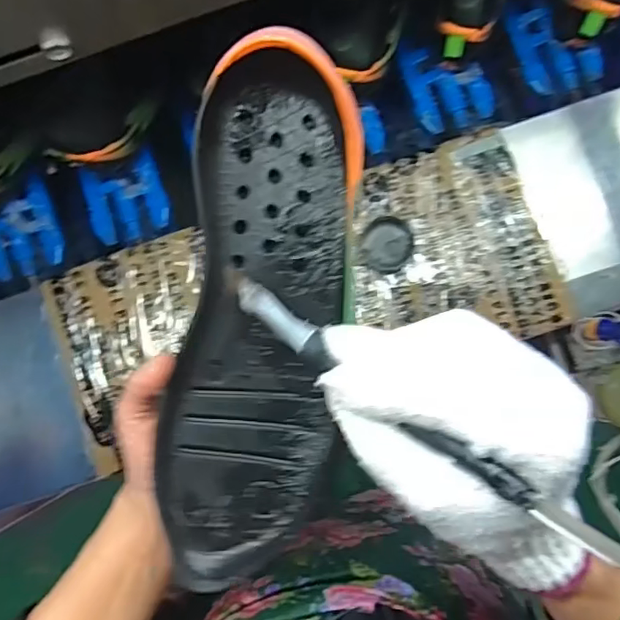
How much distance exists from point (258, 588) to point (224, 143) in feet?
0.97

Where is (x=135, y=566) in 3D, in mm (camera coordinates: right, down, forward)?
(-102, 150, 326)

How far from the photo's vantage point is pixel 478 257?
0.64m

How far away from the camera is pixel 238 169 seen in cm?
28.3

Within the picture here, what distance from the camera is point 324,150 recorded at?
0.925 feet

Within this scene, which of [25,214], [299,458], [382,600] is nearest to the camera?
[299,458]

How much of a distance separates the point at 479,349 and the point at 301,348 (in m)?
0.08

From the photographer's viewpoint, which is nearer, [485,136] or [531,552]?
[531,552]

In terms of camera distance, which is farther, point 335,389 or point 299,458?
point 299,458

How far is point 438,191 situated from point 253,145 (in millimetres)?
405

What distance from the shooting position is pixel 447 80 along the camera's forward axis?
2.231 ft

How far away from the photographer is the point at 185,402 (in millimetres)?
299

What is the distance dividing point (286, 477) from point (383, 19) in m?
0.51

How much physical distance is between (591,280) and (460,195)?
18.2 centimetres

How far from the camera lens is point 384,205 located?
0.64 m

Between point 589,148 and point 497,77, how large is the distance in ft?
1.92

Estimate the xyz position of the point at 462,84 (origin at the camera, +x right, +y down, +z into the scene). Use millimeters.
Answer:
(186, -274, 676)

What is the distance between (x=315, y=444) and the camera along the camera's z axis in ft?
0.99

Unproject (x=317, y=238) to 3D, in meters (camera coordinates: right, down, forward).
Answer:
(0.004, -0.037, 0.288)

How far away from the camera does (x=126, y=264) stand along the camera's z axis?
0.65m

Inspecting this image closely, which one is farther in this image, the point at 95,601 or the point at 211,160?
the point at 95,601

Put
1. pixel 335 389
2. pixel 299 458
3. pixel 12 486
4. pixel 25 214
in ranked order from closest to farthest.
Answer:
pixel 335 389, pixel 299 458, pixel 25 214, pixel 12 486

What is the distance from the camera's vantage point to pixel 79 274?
2.153ft
